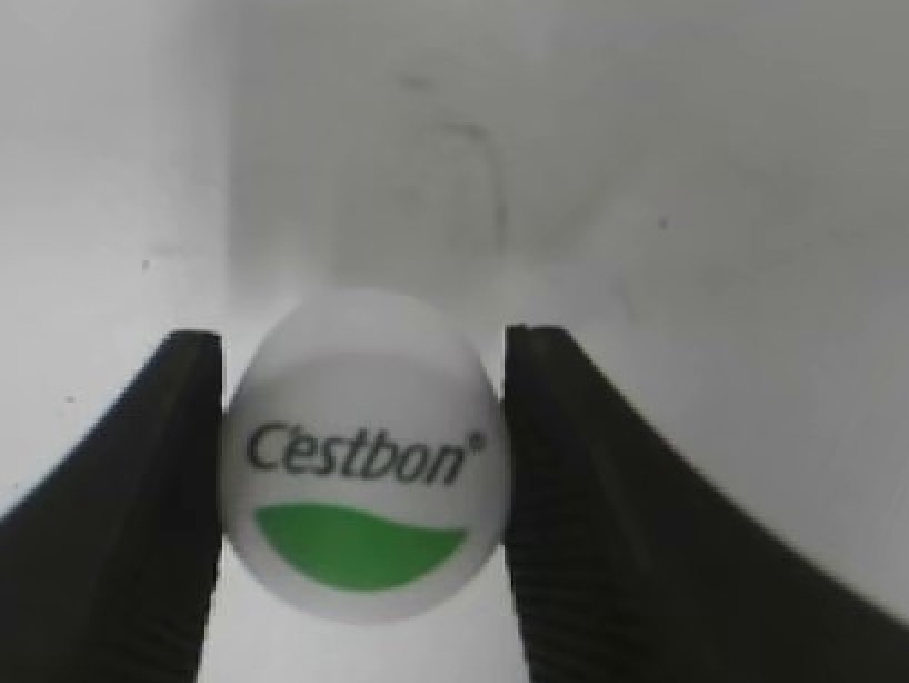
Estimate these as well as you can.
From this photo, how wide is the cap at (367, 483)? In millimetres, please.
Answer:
Approximately 29 millimetres
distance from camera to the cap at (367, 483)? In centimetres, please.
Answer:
Approximately 11.0 centimetres
